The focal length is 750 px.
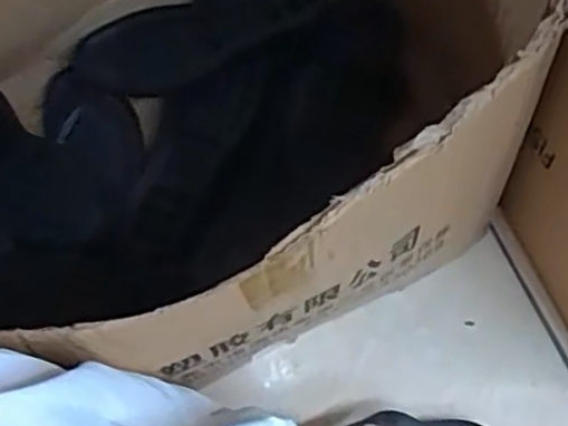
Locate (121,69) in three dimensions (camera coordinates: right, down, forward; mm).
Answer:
(-154, -136, 733)

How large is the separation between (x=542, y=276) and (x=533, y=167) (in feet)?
0.419

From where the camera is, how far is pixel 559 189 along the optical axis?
586mm

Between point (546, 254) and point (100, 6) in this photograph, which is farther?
point (100, 6)

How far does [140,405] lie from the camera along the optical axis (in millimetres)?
399

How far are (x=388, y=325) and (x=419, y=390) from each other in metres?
0.067

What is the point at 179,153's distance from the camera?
70.2 cm

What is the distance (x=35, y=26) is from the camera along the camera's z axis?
0.753m

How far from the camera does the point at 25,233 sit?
656mm

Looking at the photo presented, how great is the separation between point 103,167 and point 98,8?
7.32 inches

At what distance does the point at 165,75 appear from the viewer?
2.387 ft

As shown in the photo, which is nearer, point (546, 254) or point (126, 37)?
point (546, 254)

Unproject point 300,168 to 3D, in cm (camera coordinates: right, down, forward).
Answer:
(1.6, -3.9, 67.2)

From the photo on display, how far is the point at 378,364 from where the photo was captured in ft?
2.267

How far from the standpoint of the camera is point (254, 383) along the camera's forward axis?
0.677 m

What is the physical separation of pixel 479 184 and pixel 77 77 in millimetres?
397

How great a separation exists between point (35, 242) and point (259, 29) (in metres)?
0.287

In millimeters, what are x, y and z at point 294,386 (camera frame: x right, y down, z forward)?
(10, 158, 677)

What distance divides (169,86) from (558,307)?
41.9 cm

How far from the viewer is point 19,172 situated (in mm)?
697
